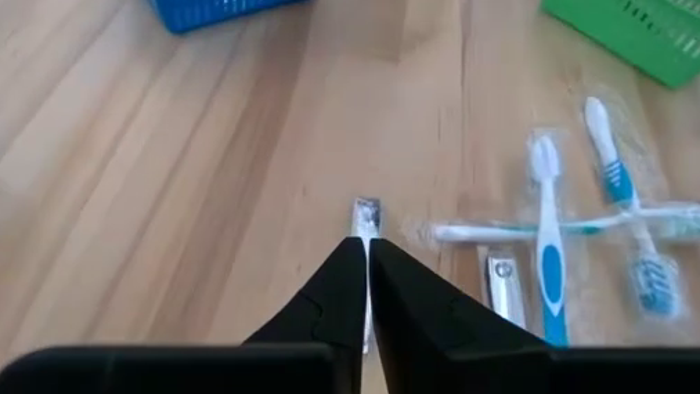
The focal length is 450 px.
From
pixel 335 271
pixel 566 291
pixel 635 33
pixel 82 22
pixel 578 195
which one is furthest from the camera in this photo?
pixel 635 33

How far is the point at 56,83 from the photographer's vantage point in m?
0.268

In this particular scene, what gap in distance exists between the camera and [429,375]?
65 mm

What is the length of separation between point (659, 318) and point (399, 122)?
0.174m

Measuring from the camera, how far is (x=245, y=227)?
0.762 feet

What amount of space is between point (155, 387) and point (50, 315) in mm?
203

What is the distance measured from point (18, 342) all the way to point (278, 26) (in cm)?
25.3

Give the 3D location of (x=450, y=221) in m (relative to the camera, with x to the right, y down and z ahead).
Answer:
(0.055, 0.014, 0.252)

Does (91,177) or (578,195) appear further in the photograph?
(578,195)

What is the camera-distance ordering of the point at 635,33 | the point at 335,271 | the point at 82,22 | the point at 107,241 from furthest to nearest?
the point at 635,33, the point at 82,22, the point at 107,241, the point at 335,271

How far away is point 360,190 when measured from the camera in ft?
0.840

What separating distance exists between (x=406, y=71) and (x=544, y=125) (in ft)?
0.330

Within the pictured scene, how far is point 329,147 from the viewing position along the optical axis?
270mm

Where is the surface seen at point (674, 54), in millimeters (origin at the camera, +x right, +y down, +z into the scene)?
(233, -103, 329)

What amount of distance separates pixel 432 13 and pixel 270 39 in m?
0.137

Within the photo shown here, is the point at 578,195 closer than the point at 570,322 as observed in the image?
No

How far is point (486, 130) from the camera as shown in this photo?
29.6cm

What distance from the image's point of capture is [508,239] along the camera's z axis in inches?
9.59

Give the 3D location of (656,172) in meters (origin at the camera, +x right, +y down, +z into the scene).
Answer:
(0.197, -0.016, 0.296)

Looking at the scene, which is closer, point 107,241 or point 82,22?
point 107,241

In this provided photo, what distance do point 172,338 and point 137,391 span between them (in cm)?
18.0

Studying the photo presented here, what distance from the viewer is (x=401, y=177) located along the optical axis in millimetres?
265

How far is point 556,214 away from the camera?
0.244m
